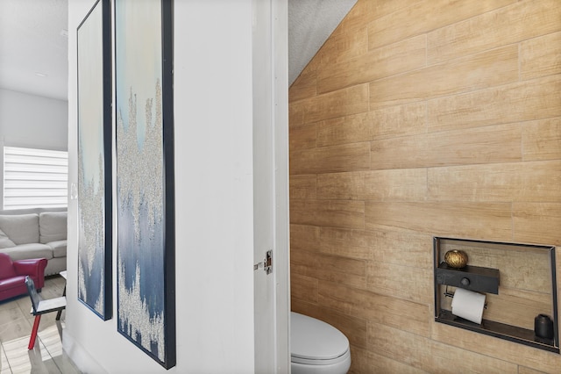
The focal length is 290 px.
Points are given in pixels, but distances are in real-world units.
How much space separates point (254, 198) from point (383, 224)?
1118 mm

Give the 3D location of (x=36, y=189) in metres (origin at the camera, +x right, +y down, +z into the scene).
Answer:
(-3.59, 0.03, 4.30)

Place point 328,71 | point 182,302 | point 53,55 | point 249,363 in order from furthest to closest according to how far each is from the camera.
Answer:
point 53,55, point 328,71, point 182,302, point 249,363

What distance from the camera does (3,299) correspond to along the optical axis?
9.21 ft

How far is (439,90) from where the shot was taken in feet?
4.85

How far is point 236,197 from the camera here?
793 mm

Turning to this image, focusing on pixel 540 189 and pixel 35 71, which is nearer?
pixel 540 189

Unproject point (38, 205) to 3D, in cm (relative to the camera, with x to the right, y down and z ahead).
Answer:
(-359, 28, 433)

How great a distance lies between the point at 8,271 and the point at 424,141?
13.3 feet

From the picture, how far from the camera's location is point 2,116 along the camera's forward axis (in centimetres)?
393

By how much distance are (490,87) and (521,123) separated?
21 centimetres

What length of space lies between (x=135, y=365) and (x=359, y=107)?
5.61ft

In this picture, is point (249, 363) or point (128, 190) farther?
point (128, 190)

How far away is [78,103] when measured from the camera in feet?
5.89

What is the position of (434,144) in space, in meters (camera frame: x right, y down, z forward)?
(0.78, -0.22, 1.49)

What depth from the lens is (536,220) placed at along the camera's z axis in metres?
1.23

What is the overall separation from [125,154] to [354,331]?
157 centimetres

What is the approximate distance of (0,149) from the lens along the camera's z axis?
3.93 meters

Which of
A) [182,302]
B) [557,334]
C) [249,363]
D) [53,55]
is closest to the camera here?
[249,363]

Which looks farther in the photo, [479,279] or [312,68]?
[312,68]

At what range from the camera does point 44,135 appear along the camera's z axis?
14.2ft

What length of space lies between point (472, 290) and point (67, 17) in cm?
338

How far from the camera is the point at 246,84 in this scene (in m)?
0.76
